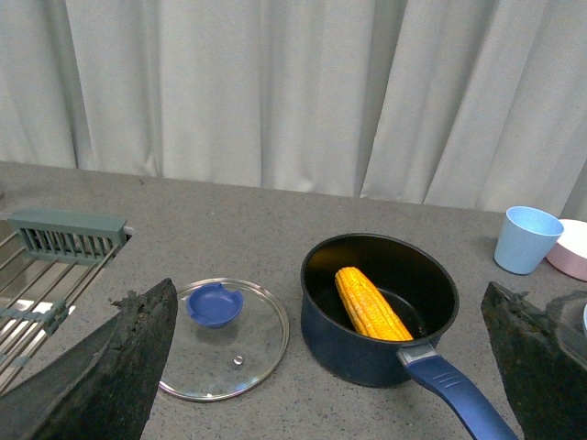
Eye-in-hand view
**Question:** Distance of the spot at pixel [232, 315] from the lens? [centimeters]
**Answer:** I'd estimate 38.7 centimeters.

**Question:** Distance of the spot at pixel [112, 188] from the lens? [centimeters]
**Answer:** I'd estimate 70.4 centimeters.

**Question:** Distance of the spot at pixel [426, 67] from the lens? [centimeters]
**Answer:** I'd estimate 57.1 centimeters.

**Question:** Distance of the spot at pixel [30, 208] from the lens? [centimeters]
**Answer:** I'd estimate 62.5 centimeters.

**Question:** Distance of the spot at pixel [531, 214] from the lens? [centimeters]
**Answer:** I'd estimate 55.8 centimeters.

